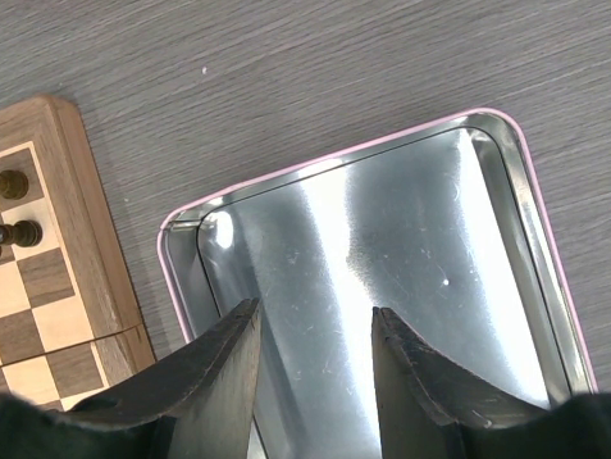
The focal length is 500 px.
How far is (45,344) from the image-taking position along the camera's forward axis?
29.8 cm

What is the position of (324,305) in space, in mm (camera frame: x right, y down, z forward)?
(11, 45, 292)

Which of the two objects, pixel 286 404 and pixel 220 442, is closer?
pixel 220 442

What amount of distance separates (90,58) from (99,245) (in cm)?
11.6

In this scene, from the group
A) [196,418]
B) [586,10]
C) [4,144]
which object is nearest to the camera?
[196,418]

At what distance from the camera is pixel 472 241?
27.6 centimetres

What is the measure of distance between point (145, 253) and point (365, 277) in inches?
5.36

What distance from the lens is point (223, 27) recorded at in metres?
0.30

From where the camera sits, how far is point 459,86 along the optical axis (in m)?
0.28

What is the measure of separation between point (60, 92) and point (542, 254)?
0.981ft

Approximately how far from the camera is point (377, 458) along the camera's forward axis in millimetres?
289

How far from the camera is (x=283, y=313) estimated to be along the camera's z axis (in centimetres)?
29.6

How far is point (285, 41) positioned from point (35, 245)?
0.19 meters

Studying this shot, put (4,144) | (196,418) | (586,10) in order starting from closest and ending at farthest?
1. (196,418)
2. (586,10)
3. (4,144)

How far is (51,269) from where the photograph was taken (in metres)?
0.29

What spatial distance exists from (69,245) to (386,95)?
20.0 cm

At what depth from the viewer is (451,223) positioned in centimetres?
27.7

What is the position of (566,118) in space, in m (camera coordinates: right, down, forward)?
(0.141, -0.060, 0.267)

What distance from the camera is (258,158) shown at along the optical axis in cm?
29.8

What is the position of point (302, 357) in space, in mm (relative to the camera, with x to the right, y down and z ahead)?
(-1, 76, 295)

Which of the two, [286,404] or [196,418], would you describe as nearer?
[196,418]

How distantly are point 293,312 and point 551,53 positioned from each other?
0.20m

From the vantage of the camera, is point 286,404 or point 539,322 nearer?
point 539,322
